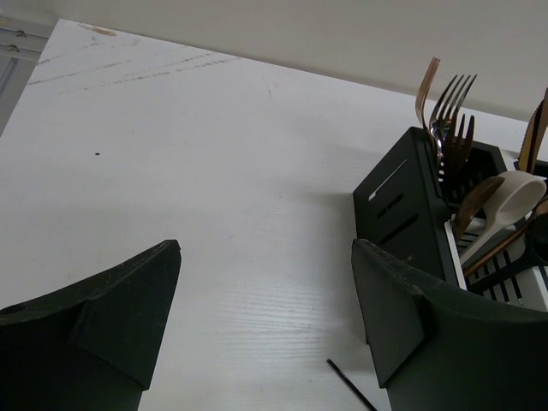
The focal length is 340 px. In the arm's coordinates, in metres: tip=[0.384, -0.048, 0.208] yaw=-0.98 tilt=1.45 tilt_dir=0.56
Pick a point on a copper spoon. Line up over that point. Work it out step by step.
Copper spoon: pixel (474, 200)
Going straight down, the gripper lands at: (214, 336)
Offset right in the picture ≈ 0.177 m
Offset up in the picture ≈ 0.079 m
Picture right, in the arm's axes = (cos(yaw), sin(yaw)) = (cos(-0.98), sin(-0.98)) = (0.557, -0.830)
Picture up, in the arm's axes = (-sin(yaw), cos(yaw)) = (0.830, 0.557)
Move = offset right * picture right + offset up * picture up = 0.177 * (0.557, -0.830) + 0.079 * (0.830, 0.557) = (0.164, -0.103) m
Goal = tip + move = (0.384, -0.048) + (0.164, -0.103) = (0.548, -0.151) m
Length of the move = sqrt(0.164^2 + (-0.103)^2) = 0.194 m
Lined up to begin with (within 0.02 m)? 0.194 >= 0.02, so no
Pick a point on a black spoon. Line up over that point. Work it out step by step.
Black spoon: pixel (535, 254)
Going straight down, the gripper lands at: (214, 336)
Offset right in the picture ≈ 0.243 m
Offset up in the picture ≈ 0.048 m
Picture right, in the arm's axes = (cos(yaw), sin(yaw)) = (cos(-0.98), sin(-0.98)) = (0.557, -0.830)
Picture up, in the arm's axes = (-sin(yaw), cos(yaw)) = (0.830, 0.557)
Move = offset right * picture right + offset up * picture up = 0.243 * (0.557, -0.830) + 0.048 * (0.830, 0.557) = (0.175, -0.175) m
Goal = tip + move = (0.384, -0.048) + (0.175, -0.175) = (0.559, -0.223) m
Length of the move = sqrt(0.175^2 + (-0.175)^2) = 0.247 m
Lined up to begin with (within 0.02 m)? 0.247 >= 0.02, so no
